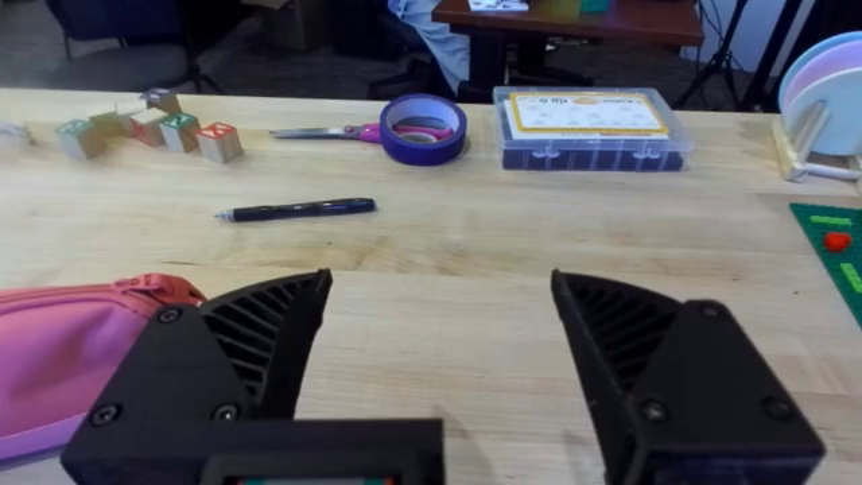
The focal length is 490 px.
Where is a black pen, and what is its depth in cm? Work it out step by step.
Location: (298, 209)
Endpoints: (216, 216), (374, 204)
Span in pixels = √((374 − 216)² + (216 − 204)²) = 158 px
Actual span ≈ 14.6 cm
Depth = focal length × actual span ÷ span in pixels = 490 × 14.6 ÷ 158 = 45.3 cm
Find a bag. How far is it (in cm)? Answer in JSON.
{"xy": [66, 352], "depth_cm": 26.7}
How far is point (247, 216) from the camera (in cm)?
45.3
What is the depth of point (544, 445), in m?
0.30
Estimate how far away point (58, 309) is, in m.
0.26
